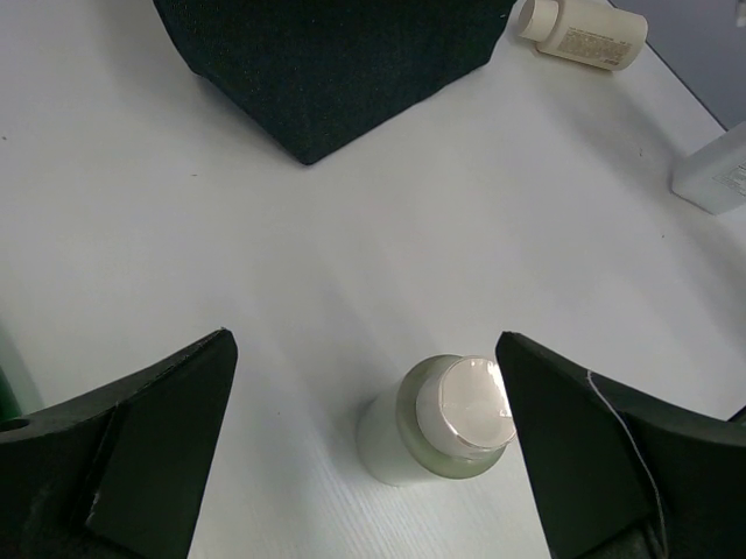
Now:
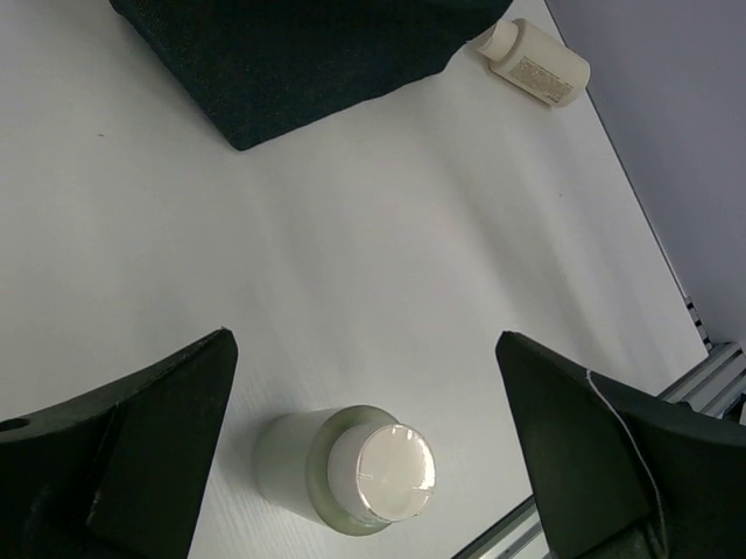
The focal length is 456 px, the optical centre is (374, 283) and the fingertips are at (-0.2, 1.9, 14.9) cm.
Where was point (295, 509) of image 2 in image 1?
[402, 475]
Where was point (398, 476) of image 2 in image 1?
[484, 405]
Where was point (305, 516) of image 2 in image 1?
[412, 477]
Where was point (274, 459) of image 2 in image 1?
[374, 435]
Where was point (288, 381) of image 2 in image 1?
[375, 358]
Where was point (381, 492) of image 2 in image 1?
[469, 418]
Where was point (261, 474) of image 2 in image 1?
[367, 454]
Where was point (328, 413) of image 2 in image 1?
[411, 370]
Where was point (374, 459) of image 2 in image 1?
[455, 389]
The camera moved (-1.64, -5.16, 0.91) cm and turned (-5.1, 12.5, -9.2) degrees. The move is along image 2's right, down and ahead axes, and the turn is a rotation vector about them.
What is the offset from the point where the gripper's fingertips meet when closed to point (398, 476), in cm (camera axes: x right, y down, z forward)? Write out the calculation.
Match in image 1: (484, 405)
Lens distortion: small
Corrected for the turn = (484, 405) rotated by (5.1, -12.5, 9.2) degrees = (365, 368)
Parallax in y = 368 - 476 = -108 px
Pixels from centre = 368 - 283 = 85 px
Depth = (focal length · move down - pixels from centre · move ahead) / parallax = (456 · (-5.16) - 85 · 0.91) / (-108) = (-2352.96 - 77.35) / (-108) = -2430.31 / (-108) = 22.5 cm
Right of the camera = (x - centre x) · depth / focal length = (398 - 374) · 22.5 / 456 = 1.2 cm
Down from the camera = (y - centre y) · depth / focal length = (476 - 283) · 22.5 / 456 = 9.5 cm
From the fingertips = (right, down, depth) - fingertips = (1.2, 9.5, 22.5) - (-0.2, 1.9, 14.9) = (1.4, 7.6, 7.6) cm
Between the fingers? no
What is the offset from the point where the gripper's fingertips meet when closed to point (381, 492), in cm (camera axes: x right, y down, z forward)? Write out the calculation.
Match in image 1: (469, 418)
Lens distortion: small
Corrected for the turn = (469, 418) rotated by (5.1, -12.5, 9.2) degrees = (349, 378)
Parallax in y = 378 - 492 = -114 px
Pixels from centre = 378 - 283 = 95 px
Depth = (focal length · move down - pixels from centre · move ahead) / parallax = (456 · (-5.16) - 95 · 0.91) / (-114) = (-2352.96 - 86.45) / (-114) = -2439.41 / (-114) = 21.4 cm
Right of the camera = (x - centre x) · depth / focal length = (381 - 374) · 21.4 / 456 = 0.3 cm
Down from the camera = (y - centre y) · depth / focal length = (492 - 283) · 21.4 / 456 = 9.8 cm
From the fingertips = (right, down, depth) - fingertips = (0.3, 9.8, 21.4) - (-0.2, 1.9, 14.9) = (0.5, 7.9, 6.5) cm
Between the fingers? no
